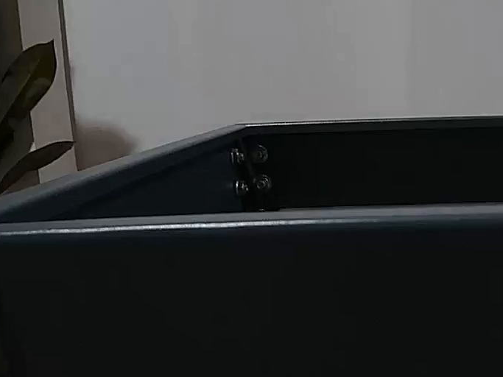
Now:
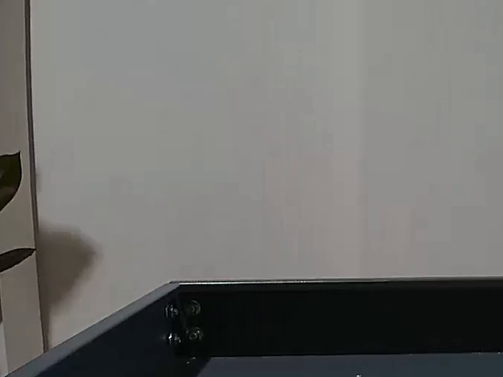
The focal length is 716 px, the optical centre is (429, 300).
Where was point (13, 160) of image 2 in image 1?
[46, 50]
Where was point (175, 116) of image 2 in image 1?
[210, 1]
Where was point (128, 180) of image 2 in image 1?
[165, 70]
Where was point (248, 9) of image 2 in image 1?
out of view
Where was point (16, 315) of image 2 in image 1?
hidden
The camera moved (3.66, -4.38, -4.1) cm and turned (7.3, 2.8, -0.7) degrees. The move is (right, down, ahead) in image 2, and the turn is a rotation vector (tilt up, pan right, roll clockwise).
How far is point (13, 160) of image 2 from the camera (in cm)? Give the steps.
Same point in image 1: (46, 50)
Lens distortion: too large to triangulate
Depth by eye ≈ 136.5 cm
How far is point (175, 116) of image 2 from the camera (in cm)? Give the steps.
Same point in image 1: (210, 1)
Lens distortion: too large to triangulate
Depth by eye ≈ 165.0 cm
